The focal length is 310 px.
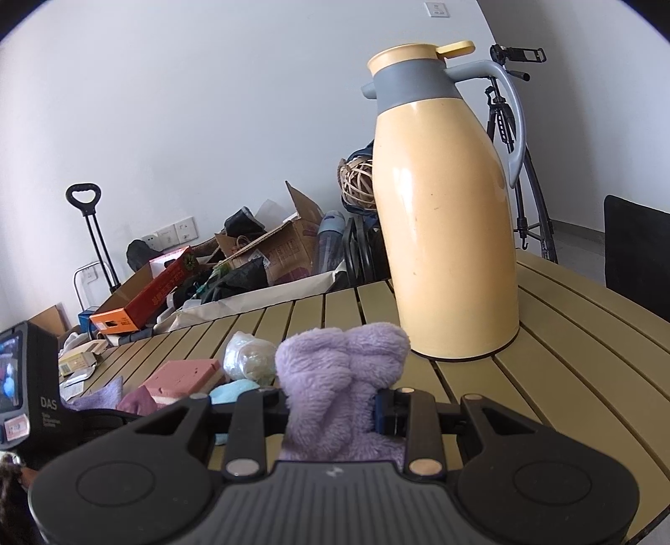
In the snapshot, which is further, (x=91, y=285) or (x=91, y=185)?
(x=91, y=285)

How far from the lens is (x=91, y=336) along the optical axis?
2.400 ft

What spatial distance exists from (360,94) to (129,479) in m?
1.217

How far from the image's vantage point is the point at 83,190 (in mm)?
790

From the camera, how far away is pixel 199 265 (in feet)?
3.060

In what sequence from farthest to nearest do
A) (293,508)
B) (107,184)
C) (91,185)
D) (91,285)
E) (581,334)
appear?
(91,285) > (107,184) > (91,185) > (581,334) > (293,508)

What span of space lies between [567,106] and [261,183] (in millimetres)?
1983

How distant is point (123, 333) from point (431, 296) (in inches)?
31.86

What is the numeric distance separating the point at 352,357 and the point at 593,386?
0.761 feet

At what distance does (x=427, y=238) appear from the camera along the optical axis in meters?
0.261

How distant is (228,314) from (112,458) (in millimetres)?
617

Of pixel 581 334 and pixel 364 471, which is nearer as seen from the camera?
pixel 364 471

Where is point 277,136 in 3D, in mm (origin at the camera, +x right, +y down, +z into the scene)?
(-215, -605, 1005)

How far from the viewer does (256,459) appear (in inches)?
2.37

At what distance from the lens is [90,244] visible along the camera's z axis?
3.573ft

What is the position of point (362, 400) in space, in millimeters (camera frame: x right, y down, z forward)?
(9, 34, 105)

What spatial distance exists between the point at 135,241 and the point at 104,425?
1163 mm

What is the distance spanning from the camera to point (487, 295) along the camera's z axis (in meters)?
0.265

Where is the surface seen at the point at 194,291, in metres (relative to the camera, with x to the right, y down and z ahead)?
(-0.367, -0.029, 0.744)

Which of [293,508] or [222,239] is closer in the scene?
[293,508]

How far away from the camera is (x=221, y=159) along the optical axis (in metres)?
1.025

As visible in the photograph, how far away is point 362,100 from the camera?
37.97 inches

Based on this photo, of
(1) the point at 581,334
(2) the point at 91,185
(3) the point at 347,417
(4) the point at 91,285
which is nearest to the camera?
(3) the point at 347,417
